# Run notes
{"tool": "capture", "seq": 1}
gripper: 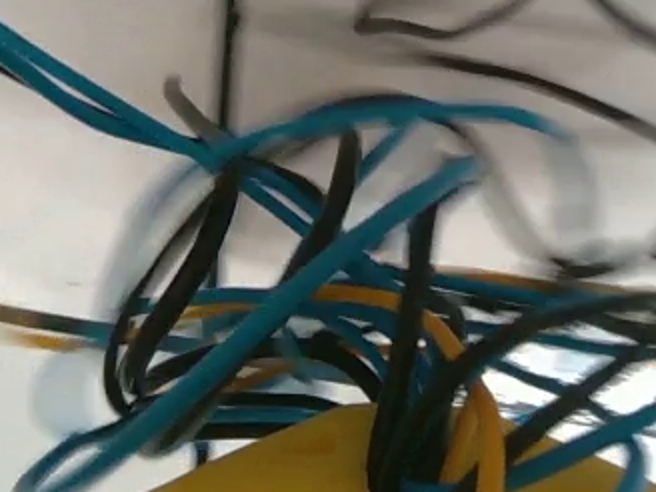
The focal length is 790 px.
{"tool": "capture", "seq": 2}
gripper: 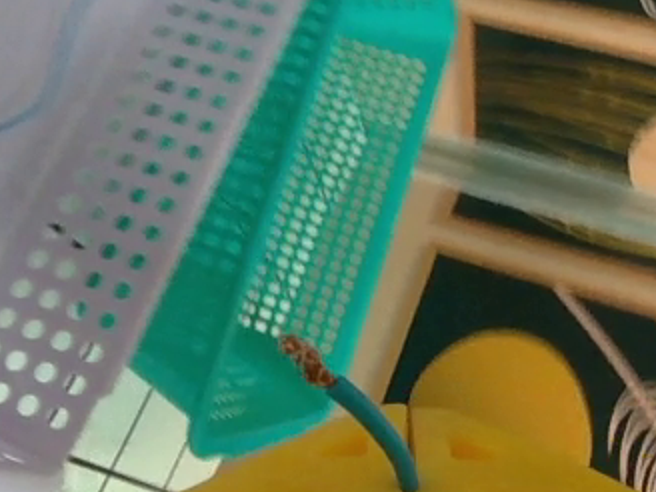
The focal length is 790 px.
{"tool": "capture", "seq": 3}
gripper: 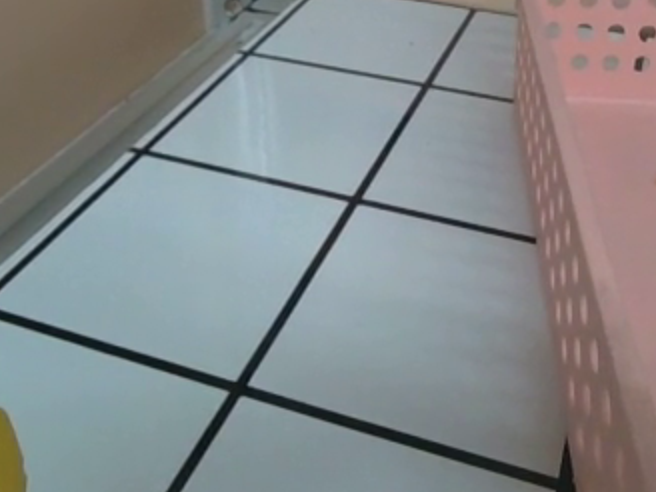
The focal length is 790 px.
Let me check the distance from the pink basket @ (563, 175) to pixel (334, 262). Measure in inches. Around 4.4 in.
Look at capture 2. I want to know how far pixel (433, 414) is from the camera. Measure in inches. Around 3.6 in.
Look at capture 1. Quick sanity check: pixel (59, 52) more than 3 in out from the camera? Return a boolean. True
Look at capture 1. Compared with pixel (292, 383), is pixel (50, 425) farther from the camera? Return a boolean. True
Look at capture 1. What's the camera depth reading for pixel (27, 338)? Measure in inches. Around 6.7 in.
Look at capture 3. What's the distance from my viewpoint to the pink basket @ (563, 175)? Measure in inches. Around 7.9 in.
